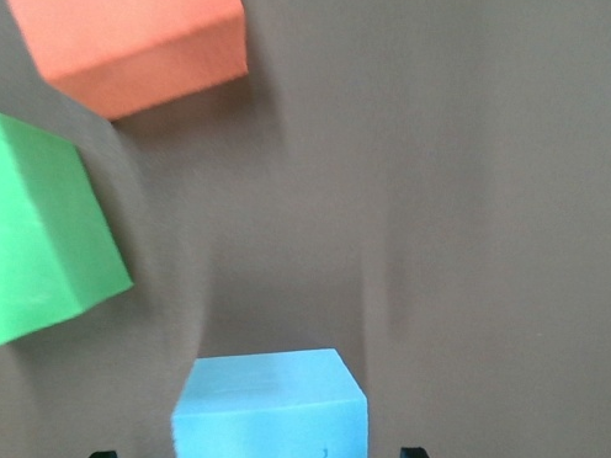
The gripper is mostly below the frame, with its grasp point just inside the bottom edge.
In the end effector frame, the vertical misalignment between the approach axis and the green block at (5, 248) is 3 inches up.
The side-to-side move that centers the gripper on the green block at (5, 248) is 3 inches left.
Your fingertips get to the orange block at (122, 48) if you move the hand 1 inch left, 5 inches up and 1 inch back.
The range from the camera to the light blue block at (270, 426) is 6 inches.
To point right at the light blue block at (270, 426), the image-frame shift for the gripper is up.
